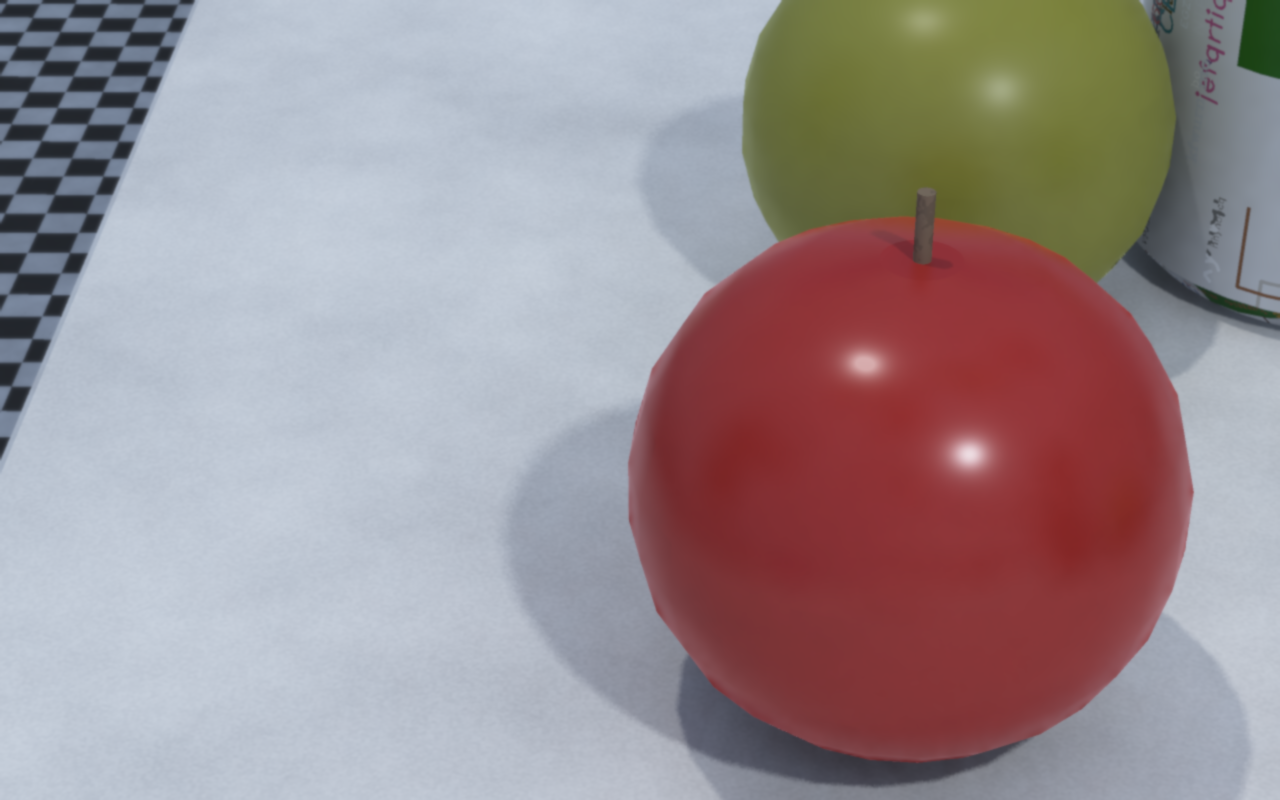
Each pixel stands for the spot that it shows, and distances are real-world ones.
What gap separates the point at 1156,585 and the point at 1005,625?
2.7 cm

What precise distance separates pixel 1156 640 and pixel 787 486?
9.1cm

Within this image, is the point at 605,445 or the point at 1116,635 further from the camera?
the point at 605,445

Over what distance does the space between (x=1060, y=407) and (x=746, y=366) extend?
0.041m

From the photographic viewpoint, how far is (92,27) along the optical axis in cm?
237.9

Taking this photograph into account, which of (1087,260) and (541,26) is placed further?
(541,26)

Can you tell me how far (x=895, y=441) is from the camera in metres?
0.305

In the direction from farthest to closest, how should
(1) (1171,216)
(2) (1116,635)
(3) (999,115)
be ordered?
(1) (1171,216) → (3) (999,115) → (2) (1116,635)

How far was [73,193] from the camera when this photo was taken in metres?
2.078

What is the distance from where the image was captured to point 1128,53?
41.6 cm

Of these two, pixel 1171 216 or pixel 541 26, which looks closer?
pixel 1171 216

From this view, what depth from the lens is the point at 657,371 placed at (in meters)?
0.338

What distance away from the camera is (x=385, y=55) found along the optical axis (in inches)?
21.97

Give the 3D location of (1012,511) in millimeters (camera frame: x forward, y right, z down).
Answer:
(305, 47, 14)

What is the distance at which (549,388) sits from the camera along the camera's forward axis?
17.11 inches

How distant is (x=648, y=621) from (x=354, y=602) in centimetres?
4.7

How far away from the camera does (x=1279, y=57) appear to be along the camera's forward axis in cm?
42.2

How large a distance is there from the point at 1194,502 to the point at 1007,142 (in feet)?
0.223

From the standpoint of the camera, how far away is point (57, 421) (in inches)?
16.75

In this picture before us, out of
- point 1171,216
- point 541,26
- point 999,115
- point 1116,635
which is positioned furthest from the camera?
point 541,26

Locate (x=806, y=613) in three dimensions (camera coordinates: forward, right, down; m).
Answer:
(0.311, 0.021, 0.027)

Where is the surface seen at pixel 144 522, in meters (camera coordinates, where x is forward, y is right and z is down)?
(0.399, -0.082, 0.020)

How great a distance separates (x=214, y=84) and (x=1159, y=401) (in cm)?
28.5
